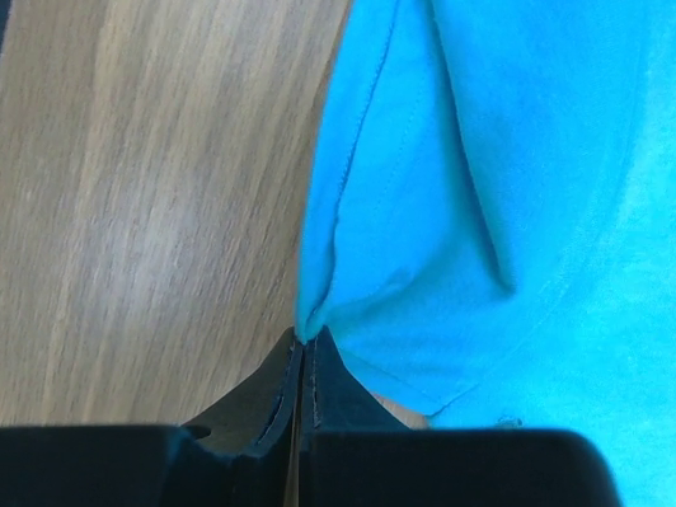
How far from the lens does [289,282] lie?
152 millimetres

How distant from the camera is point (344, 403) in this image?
86 mm

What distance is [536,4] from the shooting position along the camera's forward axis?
125mm

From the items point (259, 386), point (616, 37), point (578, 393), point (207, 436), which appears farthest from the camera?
point (578, 393)

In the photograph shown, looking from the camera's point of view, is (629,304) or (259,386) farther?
(629,304)

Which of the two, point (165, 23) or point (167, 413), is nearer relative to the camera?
point (165, 23)

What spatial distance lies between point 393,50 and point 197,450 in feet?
0.392

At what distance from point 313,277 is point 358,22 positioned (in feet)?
0.229

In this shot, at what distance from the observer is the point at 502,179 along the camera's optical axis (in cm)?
13.4

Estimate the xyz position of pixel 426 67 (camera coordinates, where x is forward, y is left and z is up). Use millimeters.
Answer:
(134, -23, 49)

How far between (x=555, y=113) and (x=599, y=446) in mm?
107

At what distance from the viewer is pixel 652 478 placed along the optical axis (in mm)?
164

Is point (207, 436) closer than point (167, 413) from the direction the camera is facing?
Yes

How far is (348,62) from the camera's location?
136mm

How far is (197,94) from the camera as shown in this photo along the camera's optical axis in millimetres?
139

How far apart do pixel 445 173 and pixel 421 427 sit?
0.274 ft

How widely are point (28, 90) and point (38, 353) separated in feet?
0.262

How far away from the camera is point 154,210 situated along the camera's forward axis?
0.478ft

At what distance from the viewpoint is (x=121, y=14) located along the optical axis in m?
0.134

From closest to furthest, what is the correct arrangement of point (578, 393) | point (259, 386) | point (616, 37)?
point (259, 386) < point (616, 37) < point (578, 393)

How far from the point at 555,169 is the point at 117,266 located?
0.127m

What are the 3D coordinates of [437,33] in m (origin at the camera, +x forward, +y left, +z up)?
(0.131, -0.026, 0.056)

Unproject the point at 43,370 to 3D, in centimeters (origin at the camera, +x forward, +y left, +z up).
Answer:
(15.7, 9.5, -3.8)
